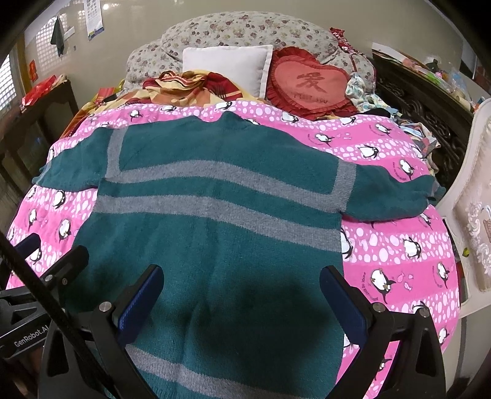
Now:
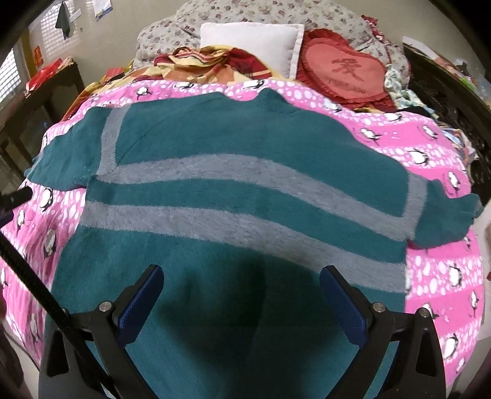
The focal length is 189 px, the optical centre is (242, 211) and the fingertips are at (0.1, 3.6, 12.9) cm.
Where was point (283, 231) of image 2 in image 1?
[230, 206]
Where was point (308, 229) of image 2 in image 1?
[248, 204]
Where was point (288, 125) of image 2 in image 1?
[239, 137]
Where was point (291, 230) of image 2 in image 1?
[236, 205]
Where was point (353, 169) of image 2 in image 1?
[285, 162]
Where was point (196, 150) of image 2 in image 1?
[176, 159]
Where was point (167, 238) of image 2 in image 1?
[156, 215]
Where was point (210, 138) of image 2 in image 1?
[185, 150]
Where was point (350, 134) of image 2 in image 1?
[293, 139]
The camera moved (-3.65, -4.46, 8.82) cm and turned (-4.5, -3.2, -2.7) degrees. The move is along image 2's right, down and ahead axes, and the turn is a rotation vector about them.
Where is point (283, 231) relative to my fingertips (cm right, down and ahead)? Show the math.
In image 1: (230, 206)
Lens distortion: small
With the camera's turn undone = (230, 206) rotated by (4.5, 3.2, 2.7) degrees = (241, 191)
Shift in x = 241 - 283 = -42 px
Pixels from centre = 241 - 242 = -1 px
Depth = (focal length * move right - pixels from centre * move ahead) / shift = (189 * (-3.65) - (-1) * 8.82) / (-42) = (-689.85 - (-8.82)) / (-42) = -681.03 / (-42) = 16.2 cm
Right of the camera = (x - centre x) * depth / focal length = (283 - 242) * 16.2 / 189 = 3.5 cm
Down from the camera = (y - centre y) * depth / focal length = (231 - 211) * 16.2 / 189 = 1.7 cm
Offset = (right, down, depth) - fingertips = (3.5, 1.7, 16.2) - (0.1, 3.6, 12.9) = (3.4, -1.9, 3.3) cm
Between the fingers? no
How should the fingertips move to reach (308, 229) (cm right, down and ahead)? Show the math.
In image 1: (248, 204)
Lens distortion: small
With the camera's turn undone = (248, 204) rotated by (4.5, 3.2, 2.7) degrees = (259, 190)
Shift in x = 259 - 308 = -49 px
Pixels from centre = 259 - 242 = 17 px
Depth = (focal length * move right - pixels from centre * move ahead) / shift = (189 * (-3.65) - 17 * 8.82) / (-49) = (-689.85 - 149.94) / (-49) = -839.79 / (-49) = 17.1 cm
Right of the camera: about 6.3 cm
Down from the camera: about 1.7 cm
Offset = (right, down, depth) - fingertips = (6.3, 1.7, 17.1) - (0.1, 3.6, 12.9) = (6.2, -1.9, 4.2) cm
Between the fingers? no
